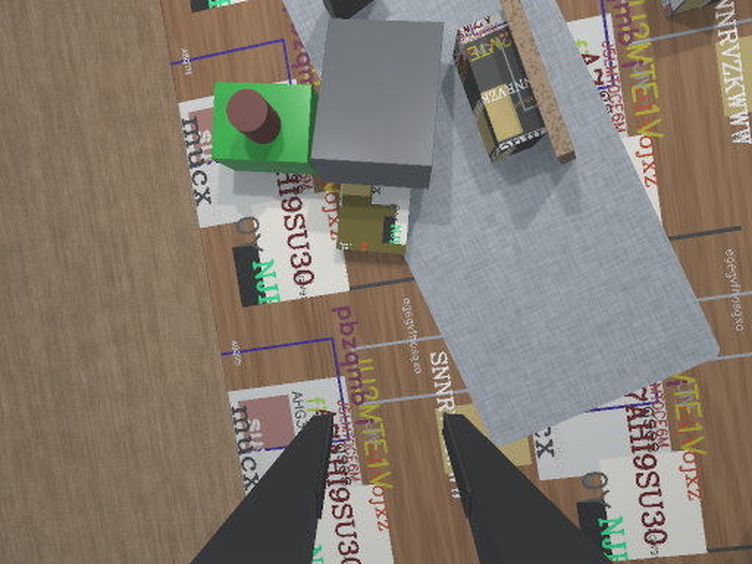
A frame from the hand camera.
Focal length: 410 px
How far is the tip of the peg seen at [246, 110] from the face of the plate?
Approximately 3.6 cm

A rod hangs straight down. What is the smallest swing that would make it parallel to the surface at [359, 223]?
Approximately 90°

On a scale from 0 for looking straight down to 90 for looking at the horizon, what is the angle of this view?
Approximately 6°

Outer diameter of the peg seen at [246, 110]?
Approximately 3.5 cm

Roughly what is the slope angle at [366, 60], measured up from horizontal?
Approximately 12°

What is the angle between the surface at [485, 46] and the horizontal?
Approximately 0°

